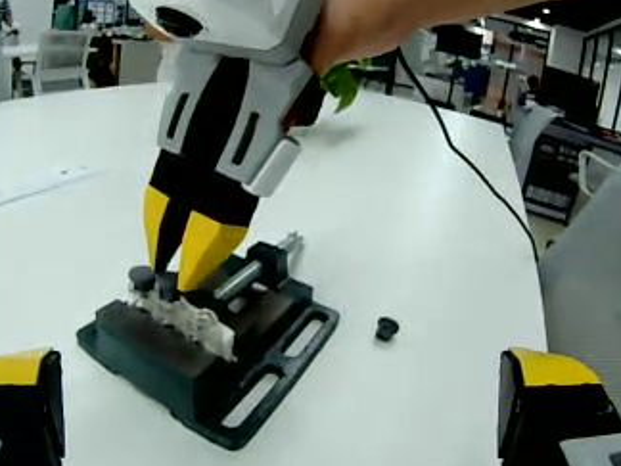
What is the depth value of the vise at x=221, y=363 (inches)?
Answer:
8.5 inches
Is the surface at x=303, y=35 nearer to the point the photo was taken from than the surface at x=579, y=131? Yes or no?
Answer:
Yes
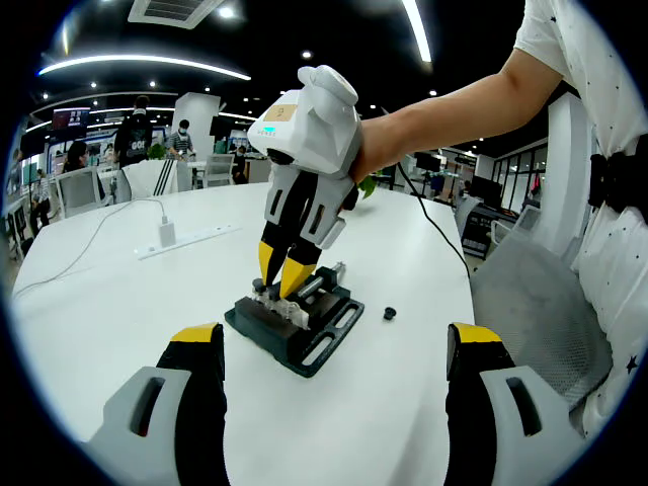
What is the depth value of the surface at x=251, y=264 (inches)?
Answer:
15.0 inches
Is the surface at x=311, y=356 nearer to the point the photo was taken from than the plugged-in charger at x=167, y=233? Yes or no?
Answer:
Yes
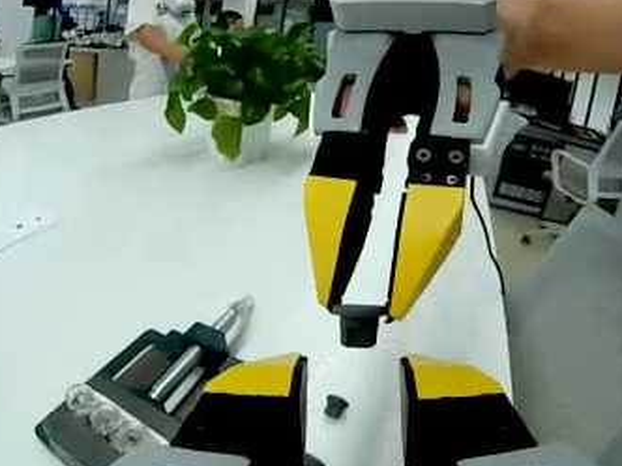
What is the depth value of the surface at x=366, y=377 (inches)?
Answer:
12.9 inches
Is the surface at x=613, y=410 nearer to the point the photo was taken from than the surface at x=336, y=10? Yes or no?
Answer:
No
